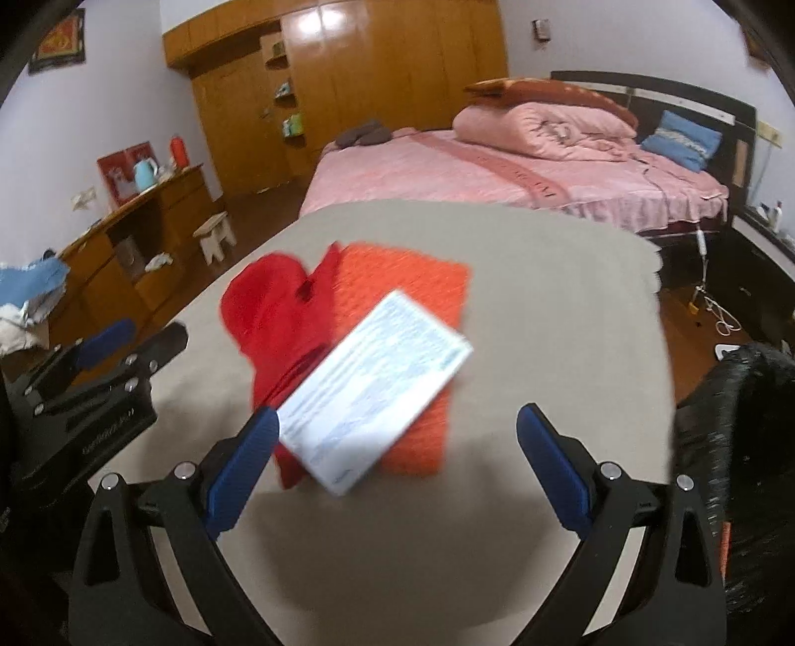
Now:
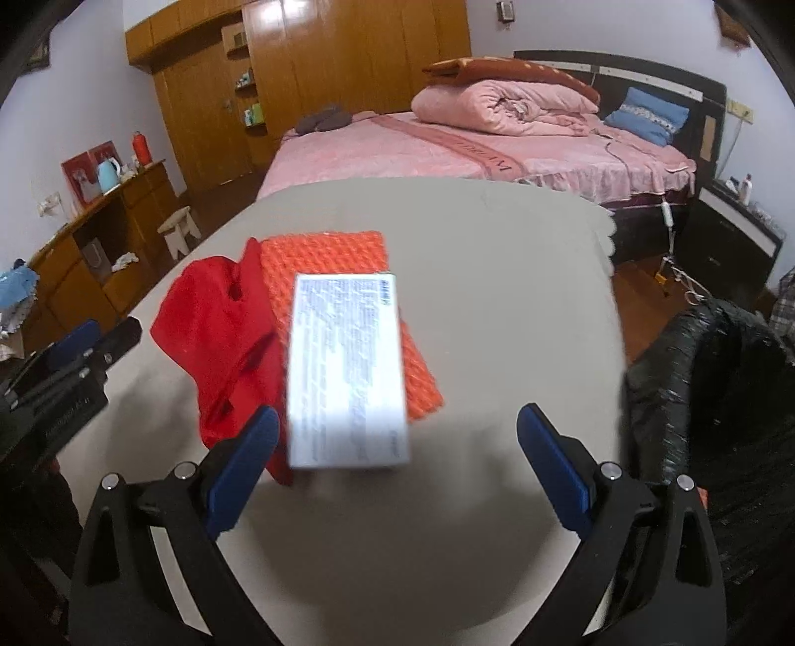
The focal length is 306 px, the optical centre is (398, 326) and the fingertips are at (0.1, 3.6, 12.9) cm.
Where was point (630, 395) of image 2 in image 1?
[681, 438]
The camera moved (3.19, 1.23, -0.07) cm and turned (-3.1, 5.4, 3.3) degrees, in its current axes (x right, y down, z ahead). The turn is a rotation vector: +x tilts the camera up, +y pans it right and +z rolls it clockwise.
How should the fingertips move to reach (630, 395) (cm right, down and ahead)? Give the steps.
Match in image 1: (681, 438)
Lens distortion: too large to triangulate
Estimated depth ≈ 14.5 cm
Right of the camera ≈ 14.4 cm
Down from the camera ≈ 4.3 cm
From the fingertips = (right, down, depth) - fingertips = (14.4, 4.3, 14.5) - (0.1, 3.6, 12.9) = (14.3, 0.7, 1.6) cm
Would closing now pinch that exact spot? no
